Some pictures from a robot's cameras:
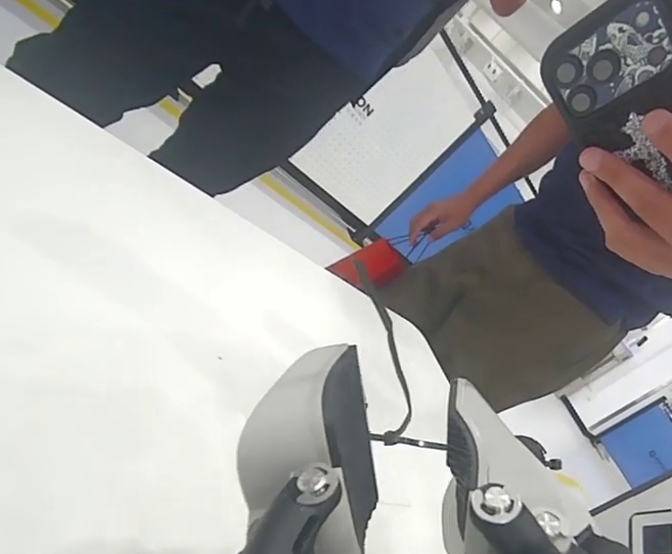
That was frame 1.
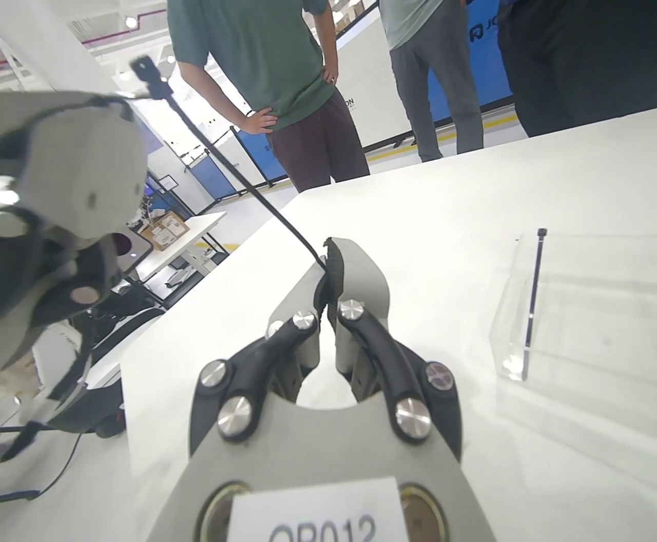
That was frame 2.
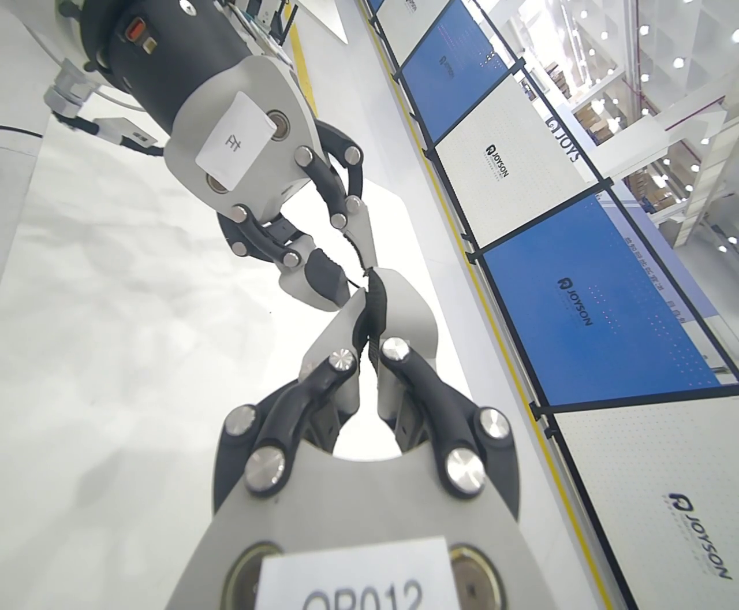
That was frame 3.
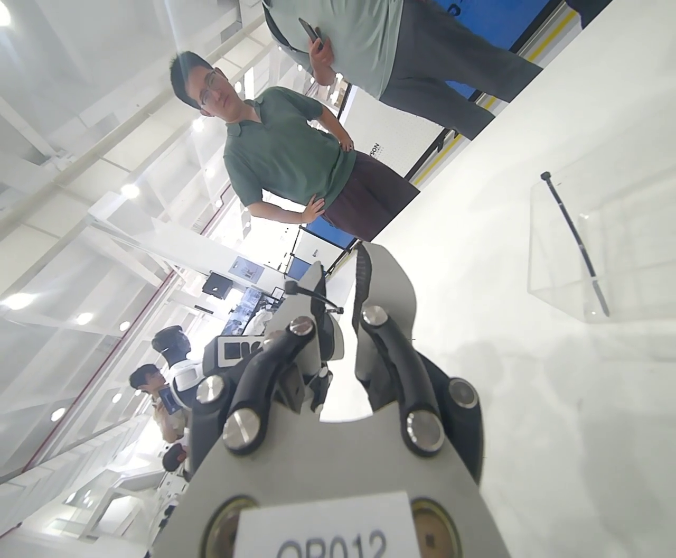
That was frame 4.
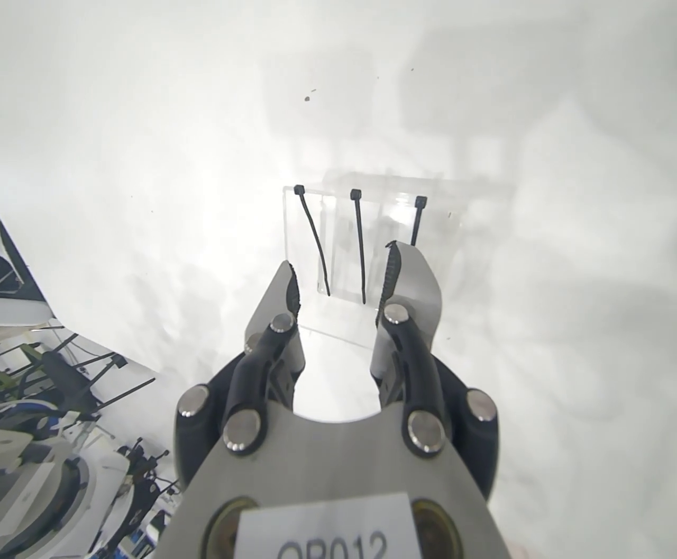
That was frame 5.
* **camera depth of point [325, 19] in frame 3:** 102cm
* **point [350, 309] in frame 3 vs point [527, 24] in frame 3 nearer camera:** point [350, 309] in frame 3
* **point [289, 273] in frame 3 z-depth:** 15cm
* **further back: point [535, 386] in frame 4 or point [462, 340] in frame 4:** point [462, 340] in frame 4
